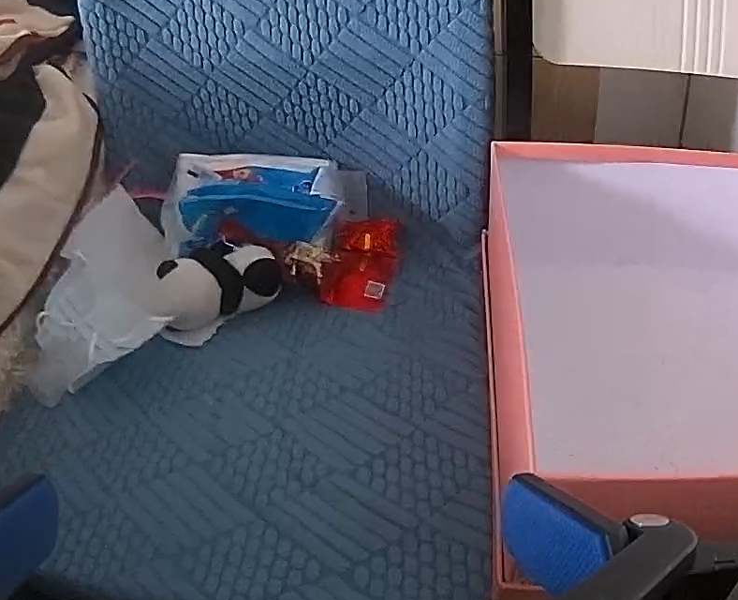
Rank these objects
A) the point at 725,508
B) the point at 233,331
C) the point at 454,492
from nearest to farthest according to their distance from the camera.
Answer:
the point at 725,508 < the point at 454,492 < the point at 233,331

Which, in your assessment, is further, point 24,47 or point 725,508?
point 24,47

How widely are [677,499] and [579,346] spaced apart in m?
0.25

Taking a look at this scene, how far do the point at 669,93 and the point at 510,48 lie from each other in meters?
1.09

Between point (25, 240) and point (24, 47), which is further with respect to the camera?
point (24, 47)

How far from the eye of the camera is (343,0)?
520mm

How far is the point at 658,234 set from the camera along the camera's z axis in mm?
573

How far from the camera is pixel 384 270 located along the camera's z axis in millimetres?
594

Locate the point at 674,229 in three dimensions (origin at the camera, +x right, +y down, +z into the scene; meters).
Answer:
(0.271, -0.063, 0.569)

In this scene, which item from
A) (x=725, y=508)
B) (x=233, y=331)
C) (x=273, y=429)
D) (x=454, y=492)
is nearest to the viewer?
(x=725, y=508)

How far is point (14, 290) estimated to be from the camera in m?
0.48

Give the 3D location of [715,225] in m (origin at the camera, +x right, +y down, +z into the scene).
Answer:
(0.310, -0.067, 0.560)

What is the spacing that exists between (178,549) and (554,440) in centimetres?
25.4

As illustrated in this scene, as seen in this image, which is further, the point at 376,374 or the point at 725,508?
the point at 376,374

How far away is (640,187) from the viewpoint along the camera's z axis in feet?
1.80

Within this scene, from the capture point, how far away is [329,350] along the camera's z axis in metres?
0.53

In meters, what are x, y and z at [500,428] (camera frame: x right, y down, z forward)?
(0.080, 0.076, 0.406)

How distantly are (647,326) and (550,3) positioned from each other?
0.876 feet

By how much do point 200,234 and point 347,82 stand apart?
179 mm

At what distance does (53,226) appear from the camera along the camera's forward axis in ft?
1.73

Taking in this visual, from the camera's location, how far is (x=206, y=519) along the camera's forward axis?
0.40 metres

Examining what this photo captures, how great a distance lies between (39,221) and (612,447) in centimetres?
46.5

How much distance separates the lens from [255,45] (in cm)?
54.9
